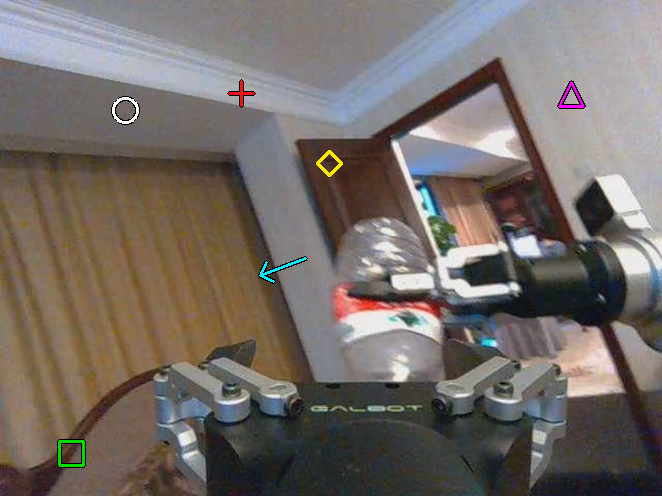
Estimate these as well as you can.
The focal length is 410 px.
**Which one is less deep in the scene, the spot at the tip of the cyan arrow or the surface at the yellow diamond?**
The surface at the yellow diamond

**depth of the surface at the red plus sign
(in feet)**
7.2 ft

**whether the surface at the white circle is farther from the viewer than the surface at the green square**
Yes

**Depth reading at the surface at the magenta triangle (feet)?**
6.7 ft

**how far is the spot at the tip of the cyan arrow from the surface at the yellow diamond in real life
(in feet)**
3.2 ft

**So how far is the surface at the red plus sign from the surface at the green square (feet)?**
5.9 ft

